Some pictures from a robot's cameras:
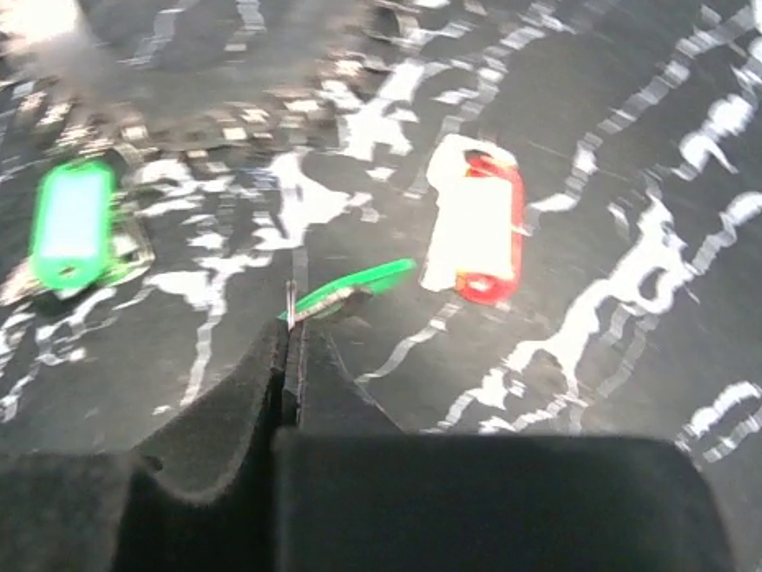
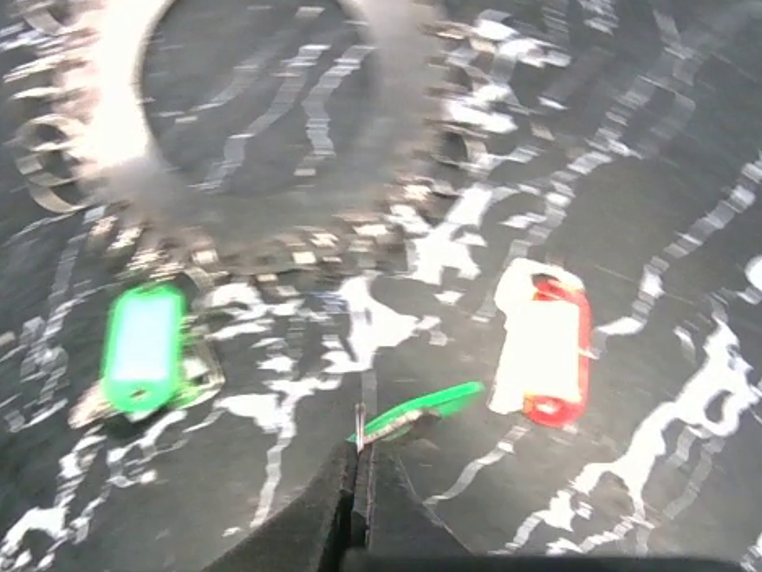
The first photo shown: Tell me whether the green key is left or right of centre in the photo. Left.
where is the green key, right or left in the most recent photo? Left.
